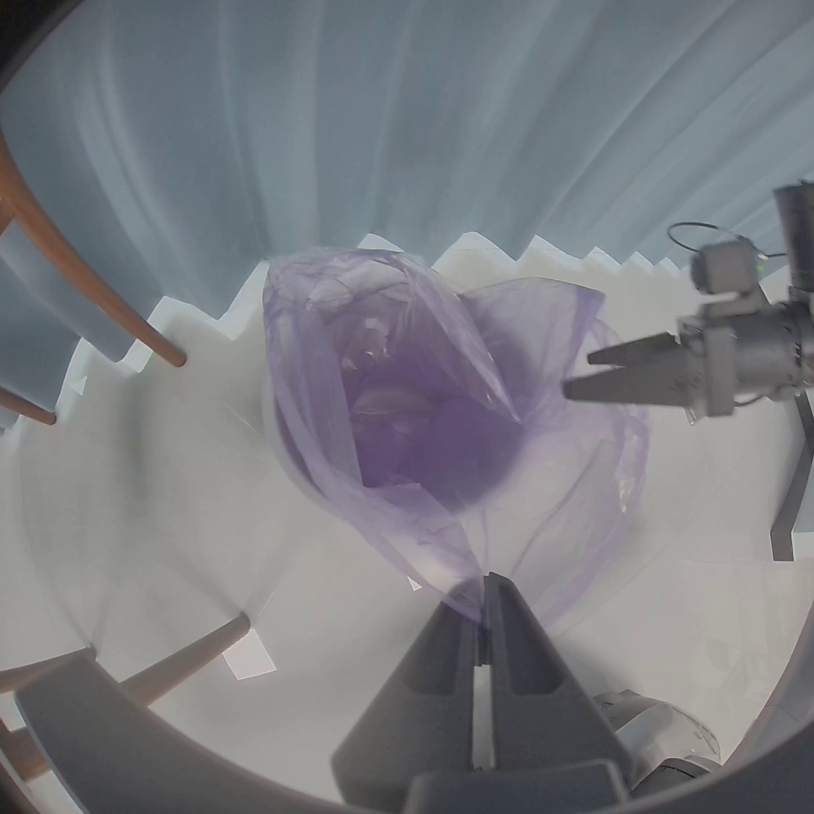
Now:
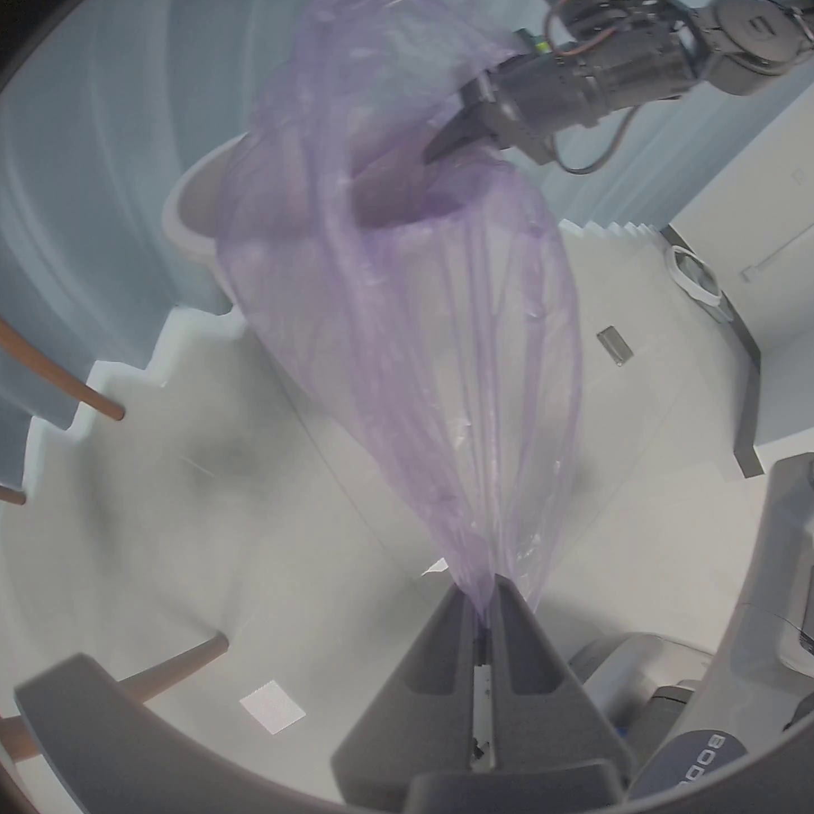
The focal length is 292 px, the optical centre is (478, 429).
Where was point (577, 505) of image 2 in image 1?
[622, 558]
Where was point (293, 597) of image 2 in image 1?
[329, 595]
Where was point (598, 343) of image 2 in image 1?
hidden
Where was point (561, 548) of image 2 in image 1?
[598, 598]
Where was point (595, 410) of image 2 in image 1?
[660, 466]
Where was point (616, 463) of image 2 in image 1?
[666, 523]
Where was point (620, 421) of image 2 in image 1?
[679, 482]
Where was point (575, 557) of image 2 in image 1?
[608, 609]
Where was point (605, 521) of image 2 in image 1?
[643, 579]
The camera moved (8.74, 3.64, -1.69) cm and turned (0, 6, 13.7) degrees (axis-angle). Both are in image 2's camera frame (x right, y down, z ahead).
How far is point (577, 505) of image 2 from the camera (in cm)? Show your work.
In image 1: (622, 558)
Lens distortion: too large to triangulate
Depth ≈ 57.2 cm
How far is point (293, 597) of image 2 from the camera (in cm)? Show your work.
In image 1: (329, 595)
Lens distortion: too large to triangulate
Depth ≈ 34.6 cm
